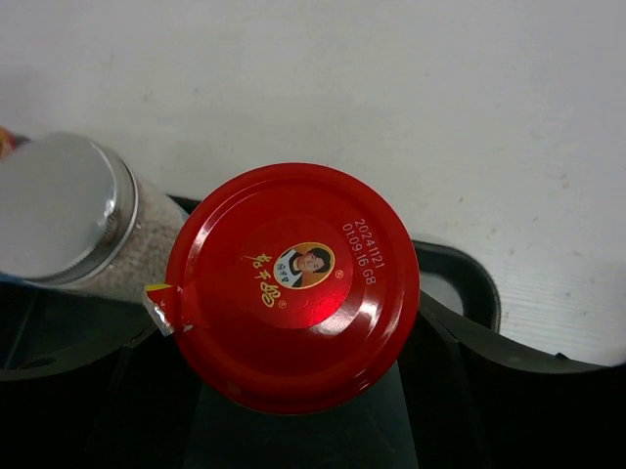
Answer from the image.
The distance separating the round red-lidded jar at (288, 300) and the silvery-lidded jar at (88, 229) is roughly 8.9 centimetres.
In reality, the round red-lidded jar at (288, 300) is 6.1 centimetres wide.
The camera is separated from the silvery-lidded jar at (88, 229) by 13.5 centimetres.
